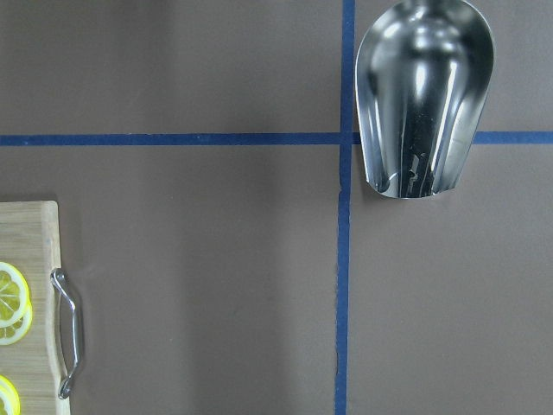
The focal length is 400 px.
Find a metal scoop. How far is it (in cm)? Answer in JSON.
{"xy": [425, 64], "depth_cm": 29.3}
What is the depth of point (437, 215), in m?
0.33
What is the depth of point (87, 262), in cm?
36.6
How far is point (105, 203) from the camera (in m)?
0.36
